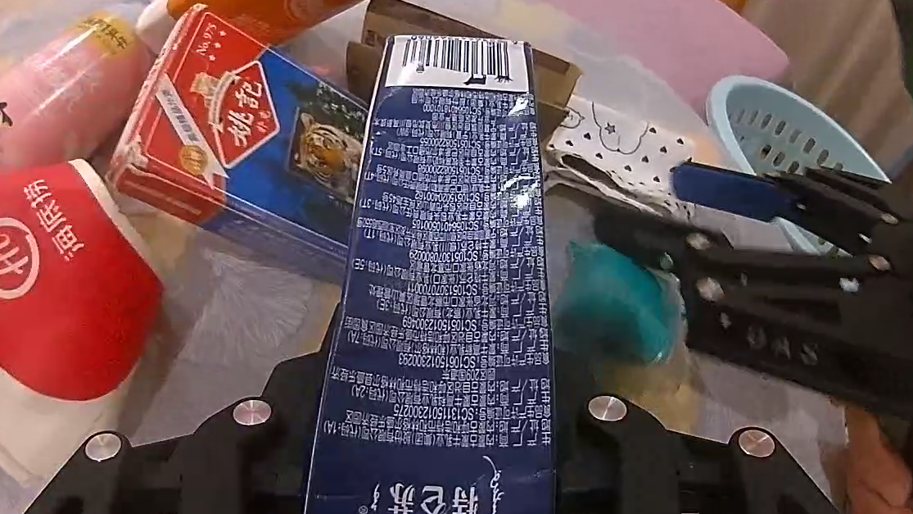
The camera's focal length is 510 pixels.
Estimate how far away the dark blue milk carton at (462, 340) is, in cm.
8.8
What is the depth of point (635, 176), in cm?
21.5
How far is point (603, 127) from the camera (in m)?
0.231
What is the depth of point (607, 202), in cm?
21.2
